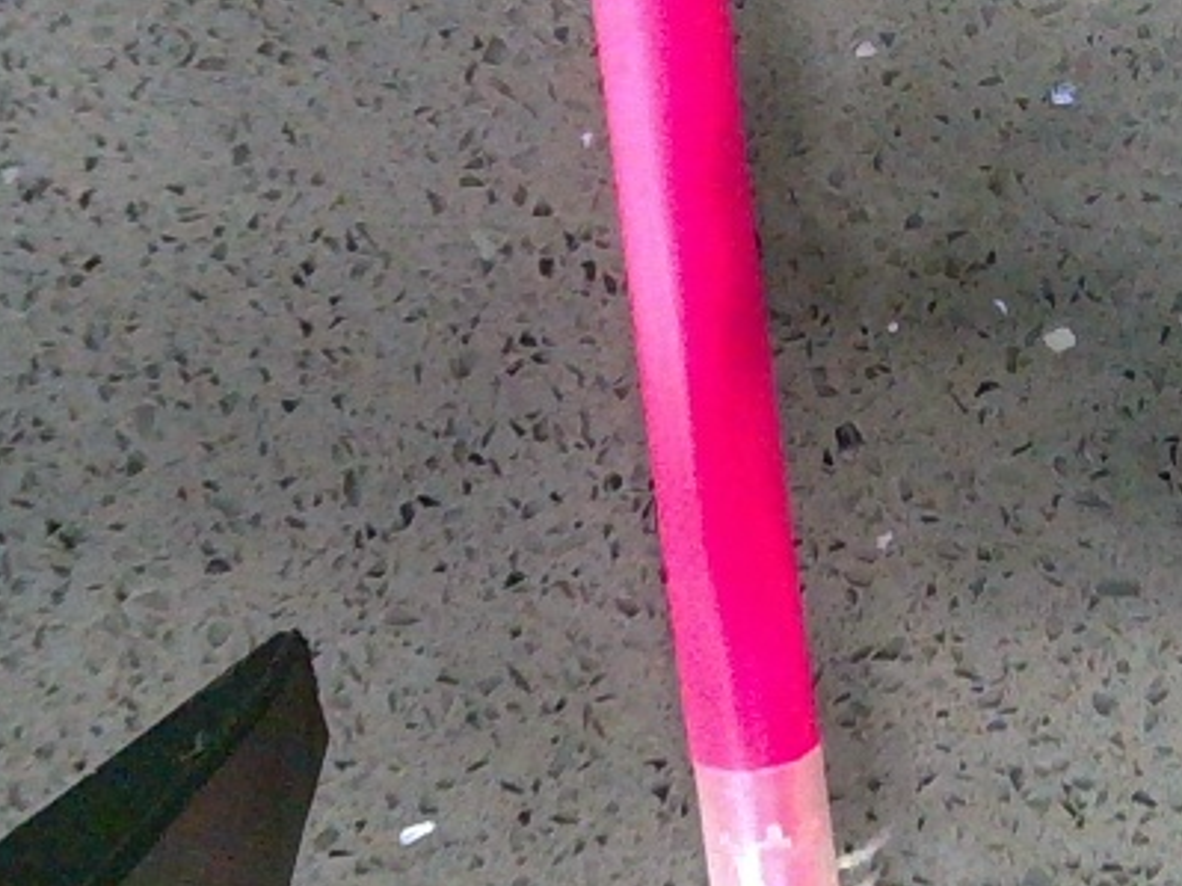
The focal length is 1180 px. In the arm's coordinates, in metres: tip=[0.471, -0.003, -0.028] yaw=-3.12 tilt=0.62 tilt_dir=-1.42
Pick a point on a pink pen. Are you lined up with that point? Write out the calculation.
Pink pen: at (662, 7)
Spot straight below the gripper: (780, 639)
Gap right in the picture: about -0.014 m
Gap up in the picture: about 0.067 m
Picture right, in the arm's axes = (cos(yaw), sin(yaw)) = (cos(-3.12), sin(-3.12)) = (-1.000, -0.022)
Picture up, in the arm's axes = (-sin(yaw), cos(yaw)) = (0.022, -1.000)
Move = gap right * picture right + gap up * picture up = -0.014 * (-1.000, -0.022) + 0.067 * (0.022, -1.000) = (0.015, -0.067) m
Goal = tip + move = (0.471, -0.003) + (0.015, -0.067) = (0.486, -0.070) m
Length of the move = sqrt(0.015^2 + (-0.067)^2) = 0.069 m
Lined up (within 0.02 m)? 0.069 >= 0.02, so no
